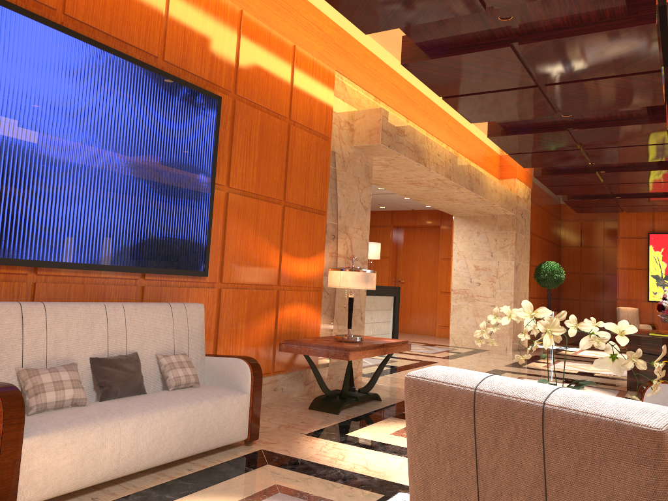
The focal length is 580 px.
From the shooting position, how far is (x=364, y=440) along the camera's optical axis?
427 centimetres

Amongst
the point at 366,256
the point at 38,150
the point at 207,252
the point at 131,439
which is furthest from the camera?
the point at 366,256

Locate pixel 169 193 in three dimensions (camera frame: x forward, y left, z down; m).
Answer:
(4.21, 1.19, -0.25)

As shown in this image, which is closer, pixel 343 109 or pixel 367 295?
pixel 343 109

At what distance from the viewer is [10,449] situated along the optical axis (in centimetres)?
252

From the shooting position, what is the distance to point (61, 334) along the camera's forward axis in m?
3.21

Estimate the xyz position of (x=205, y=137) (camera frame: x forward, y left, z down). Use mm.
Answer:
(4521, 1003, -704)

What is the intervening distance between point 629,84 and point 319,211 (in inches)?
132

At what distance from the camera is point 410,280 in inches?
574

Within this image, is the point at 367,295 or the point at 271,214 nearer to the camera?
the point at 271,214

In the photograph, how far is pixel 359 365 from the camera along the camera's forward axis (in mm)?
6844

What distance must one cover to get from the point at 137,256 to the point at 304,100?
8.41 feet

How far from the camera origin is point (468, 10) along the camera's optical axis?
175 inches

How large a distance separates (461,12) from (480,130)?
22.0 feet

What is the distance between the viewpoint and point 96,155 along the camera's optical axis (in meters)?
3.68

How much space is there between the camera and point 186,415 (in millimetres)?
3404

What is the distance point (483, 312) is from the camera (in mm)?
11877

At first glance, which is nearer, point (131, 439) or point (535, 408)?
point (535, 408)

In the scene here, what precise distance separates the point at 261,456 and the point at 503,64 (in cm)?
405

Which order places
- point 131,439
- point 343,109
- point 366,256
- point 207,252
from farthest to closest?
point 366,256, point 343,109, point 207,252, point 131,439

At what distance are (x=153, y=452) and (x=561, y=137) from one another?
6656mm

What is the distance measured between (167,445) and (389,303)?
8196 millimetres

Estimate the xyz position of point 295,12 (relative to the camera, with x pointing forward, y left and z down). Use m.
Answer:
(5.70, 0.38, -2.12)
